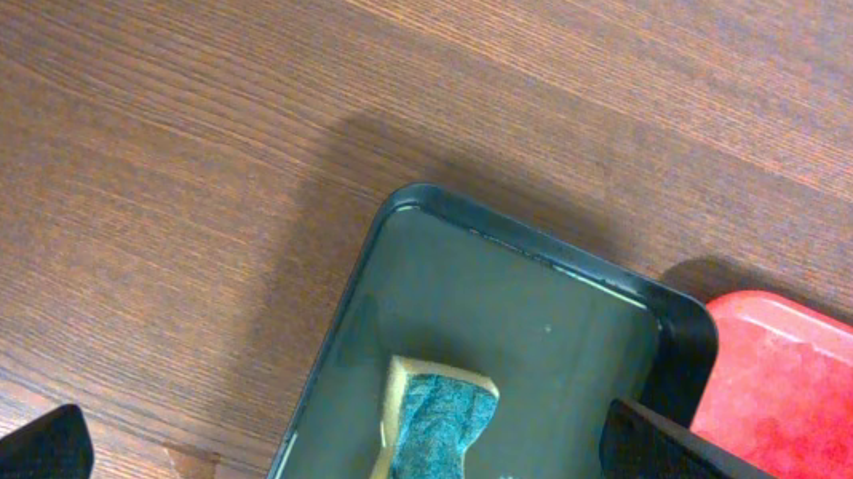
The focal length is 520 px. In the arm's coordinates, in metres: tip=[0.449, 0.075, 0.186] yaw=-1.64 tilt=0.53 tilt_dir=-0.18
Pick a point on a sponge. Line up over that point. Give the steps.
Sponge: pixel (438, 396)
Spot straight below the gripper: (325, 332)
Offset right in the image ≈ 0.056 m
Offset up in the image ≈ -0.030 m
Image right, in the arm's axes = (cos(yaw), sin(yaw)) = (cos(-1.64), sin(-1.64)) = (-0.069, -0.998)
Image up, in the arm's axes = (-sin(yaw), cos(yaw)) = (0.998, -0.069)
Move = offset right * image right + offset up * image up = 0.056 * (-0.069, -0.998) + (-0.030) * (0.998, -0.069) = (-0.034, -0.054) m
New position = tip + move = (0.449, 0.075) + (-0.034, -0.054) = (0.415, 0.021) m
Length of the move = sqrt((-0.034)^2 + (-0.054)^2) = 0.064 m
Lined up to begin with (within 0.02 m)? 0.064 >= 0.02, so no
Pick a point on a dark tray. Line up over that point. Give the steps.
Dark tray: pixel (478, 296)
Spot straight below the gripper: (325, 332)
Offset right in the image ≈ 0.086 m
Offset up in the image ≈ 0.020 m
Image right, in the arm's axes = (cos(yaw), sin(yaw)) = (cos(-1.64), sin(-1.64)) = (-0.069, -0.998)
Image up, in the arm's axes = (-sin(yaw), cos(yaw)) = (0.998, -0.069)
Move = offset right * image right + offset up * image up = 0.086 * (-0.069, -0.998) + 0.020 * (0.998, -0.069) = (0.014, -0.087) m
New position = tip + move = (0.449, 0.075) + (0.014, -0.087) = (0.463, -0.012) m
Length of the move = sqrt(0.014^2 + (-0.087)^2) = 0.088 m
Lined up to begin with (within 0.02 m)? 0.088 >= 0.02, so no
